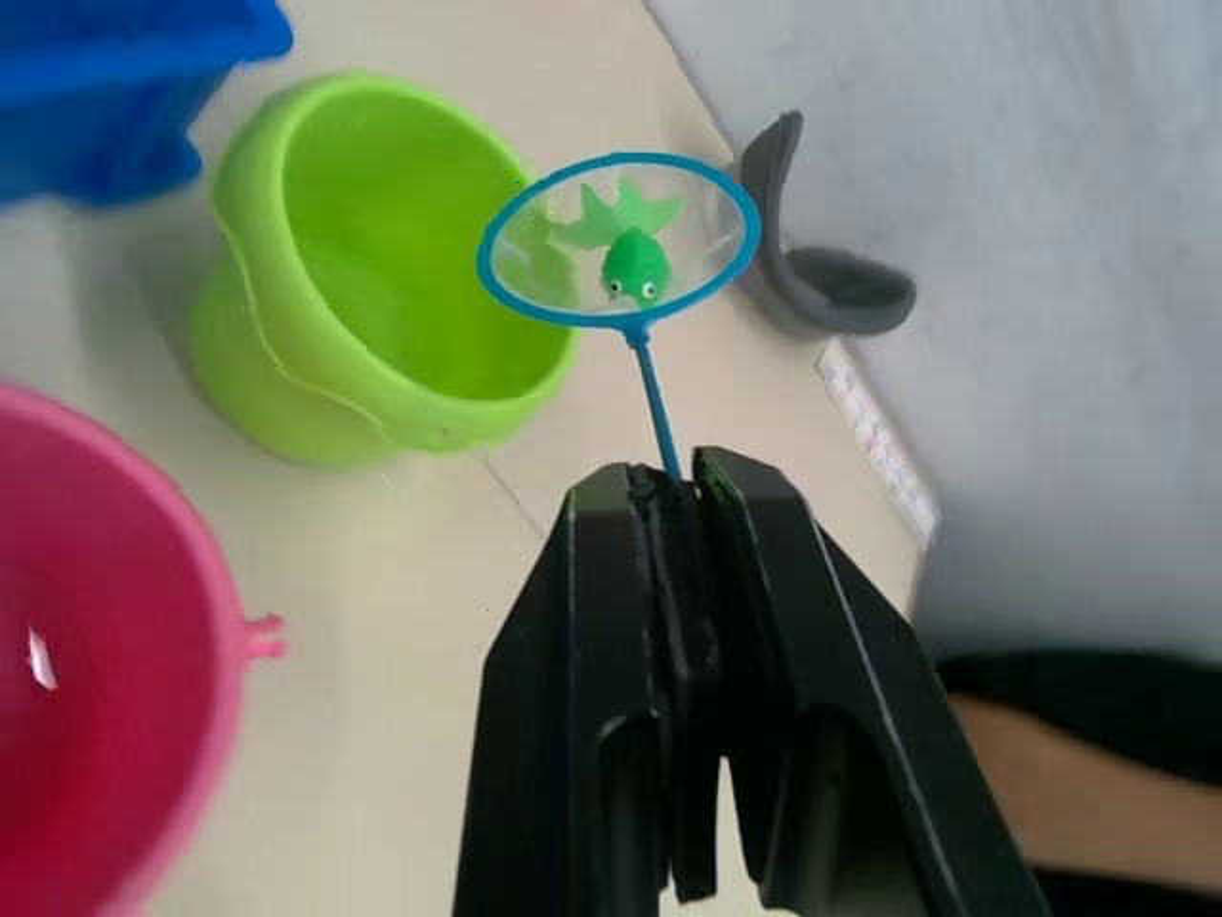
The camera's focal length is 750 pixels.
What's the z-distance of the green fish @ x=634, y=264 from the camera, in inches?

Roughly 7.5 inches.

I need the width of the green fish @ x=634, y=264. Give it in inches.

Roughly 0.7 inches.

